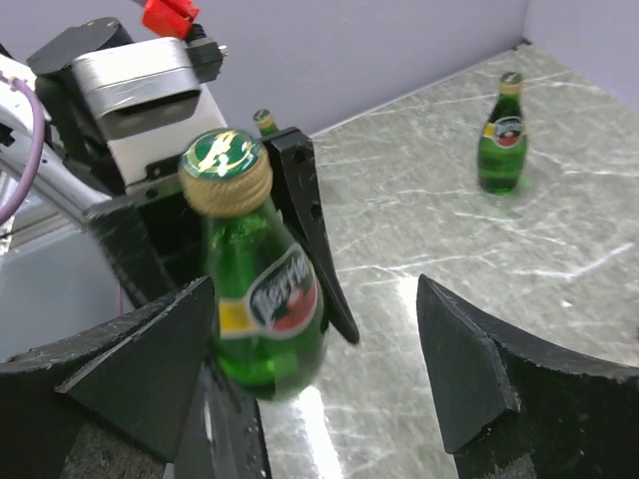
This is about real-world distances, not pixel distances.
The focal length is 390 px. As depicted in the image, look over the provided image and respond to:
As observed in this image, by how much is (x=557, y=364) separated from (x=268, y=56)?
74.3cm

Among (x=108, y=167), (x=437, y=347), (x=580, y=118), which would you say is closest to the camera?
(x=437, y=347)

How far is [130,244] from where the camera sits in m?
0.180

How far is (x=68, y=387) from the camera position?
0.067 meters

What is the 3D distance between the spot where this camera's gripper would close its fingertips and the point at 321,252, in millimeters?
76

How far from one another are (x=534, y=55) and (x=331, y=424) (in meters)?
0.772

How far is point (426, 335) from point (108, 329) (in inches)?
3.71

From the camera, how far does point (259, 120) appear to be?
56.9cm

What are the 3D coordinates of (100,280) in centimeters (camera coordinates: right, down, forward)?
(-42.4, 8.1, 72.8)

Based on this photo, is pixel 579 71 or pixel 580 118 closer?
pixel 580 118

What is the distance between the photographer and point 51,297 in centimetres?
73.9

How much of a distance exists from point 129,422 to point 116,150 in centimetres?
13.7

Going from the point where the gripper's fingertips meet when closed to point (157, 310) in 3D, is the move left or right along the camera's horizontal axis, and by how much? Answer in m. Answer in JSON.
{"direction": "left", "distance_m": 0.041}

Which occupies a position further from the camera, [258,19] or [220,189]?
[258,19]

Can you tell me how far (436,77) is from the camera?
2.778 ft

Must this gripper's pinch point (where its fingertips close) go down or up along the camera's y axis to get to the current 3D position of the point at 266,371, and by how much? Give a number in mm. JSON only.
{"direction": "down", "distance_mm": 47}

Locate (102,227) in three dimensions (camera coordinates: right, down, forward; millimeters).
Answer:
(-99, -5, 171)

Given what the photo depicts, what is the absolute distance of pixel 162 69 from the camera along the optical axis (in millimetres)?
155

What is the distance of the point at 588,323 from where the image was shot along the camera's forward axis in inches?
18.41

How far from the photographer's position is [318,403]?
49.8 centimetres

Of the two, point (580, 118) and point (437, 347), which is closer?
point (437, 347)

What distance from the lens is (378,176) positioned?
0.694m

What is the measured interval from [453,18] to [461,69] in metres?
0.115

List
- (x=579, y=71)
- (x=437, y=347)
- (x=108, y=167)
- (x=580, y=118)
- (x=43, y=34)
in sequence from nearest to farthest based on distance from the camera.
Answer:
1. (x=437, y=347)
2. (x=108, y=167)
3. (x=43, y=34)
4. (x=580, y=118)
5. (x=579, y=71)

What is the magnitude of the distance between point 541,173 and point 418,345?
338 mm

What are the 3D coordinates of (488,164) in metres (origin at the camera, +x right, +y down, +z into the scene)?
(0.233, -0.106, 0.564)

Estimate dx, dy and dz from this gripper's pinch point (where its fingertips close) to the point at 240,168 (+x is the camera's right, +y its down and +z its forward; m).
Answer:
(-0.023, -0.041, -0.020)
